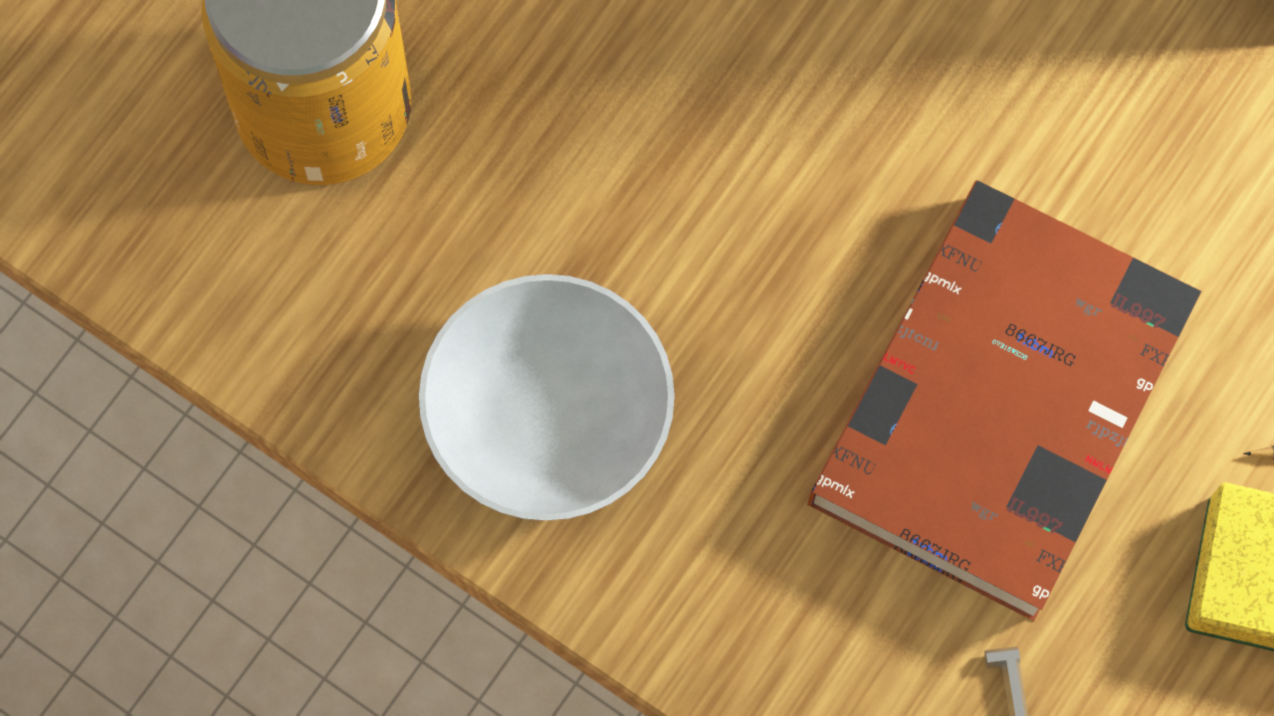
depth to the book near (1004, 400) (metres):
1.45
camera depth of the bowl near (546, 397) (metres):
1.47
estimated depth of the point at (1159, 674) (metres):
1.44
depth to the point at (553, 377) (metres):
1.47
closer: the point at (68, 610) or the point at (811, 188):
point at (811, 188)
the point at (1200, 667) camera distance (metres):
1.44
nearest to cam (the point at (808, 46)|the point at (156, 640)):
point at (808, 46)
